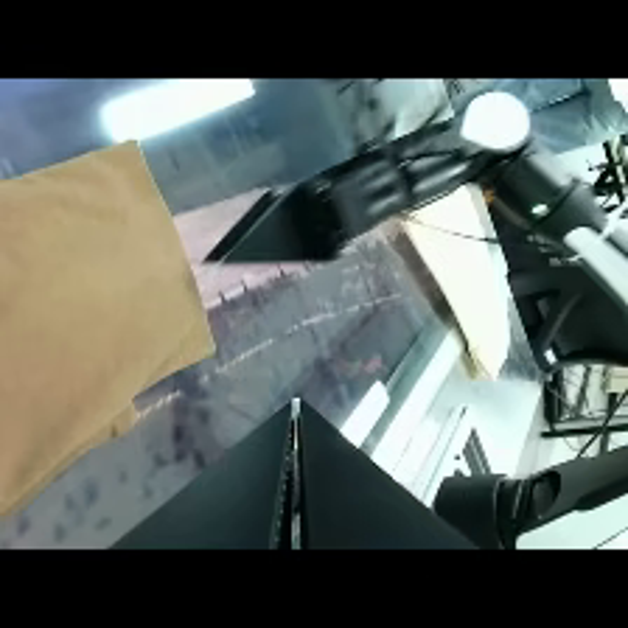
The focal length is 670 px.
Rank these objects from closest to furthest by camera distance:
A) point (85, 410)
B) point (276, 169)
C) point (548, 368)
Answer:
point (85, 410) < point (276, 169) < point (548, 368)

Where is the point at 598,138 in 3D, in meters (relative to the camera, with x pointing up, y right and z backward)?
(0.600, 0.985, -2.166)

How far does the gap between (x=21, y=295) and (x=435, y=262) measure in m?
0.604

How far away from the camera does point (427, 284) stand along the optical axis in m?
0.914

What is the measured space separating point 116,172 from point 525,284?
177.0cm

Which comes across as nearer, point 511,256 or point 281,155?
point 281,155

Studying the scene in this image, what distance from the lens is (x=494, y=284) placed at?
1035 millimetres

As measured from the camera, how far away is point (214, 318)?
55.9 cm

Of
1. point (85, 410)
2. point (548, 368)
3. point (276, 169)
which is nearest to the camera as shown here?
point (85, 410)

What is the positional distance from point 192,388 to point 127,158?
18.2 cm

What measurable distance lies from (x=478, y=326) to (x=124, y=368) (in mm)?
633

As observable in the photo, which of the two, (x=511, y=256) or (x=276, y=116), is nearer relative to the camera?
(x=276, y=116)

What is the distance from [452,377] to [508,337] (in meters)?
0.176

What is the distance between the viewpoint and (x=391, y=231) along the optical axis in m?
0.850

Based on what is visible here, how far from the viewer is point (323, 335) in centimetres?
68.9

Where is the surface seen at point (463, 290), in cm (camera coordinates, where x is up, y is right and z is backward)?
(4.9, 24.1, -94.7)

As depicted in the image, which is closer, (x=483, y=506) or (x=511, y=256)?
(x=483, y=506)

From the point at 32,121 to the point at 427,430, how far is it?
0.581 metres

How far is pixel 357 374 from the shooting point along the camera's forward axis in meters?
0.730

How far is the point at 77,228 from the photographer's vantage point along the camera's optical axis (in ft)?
1.508

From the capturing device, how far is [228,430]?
55.0 cm

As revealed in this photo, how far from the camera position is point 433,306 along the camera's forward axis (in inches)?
36.05

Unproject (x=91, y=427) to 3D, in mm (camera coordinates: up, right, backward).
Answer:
(-68, -133, -445)
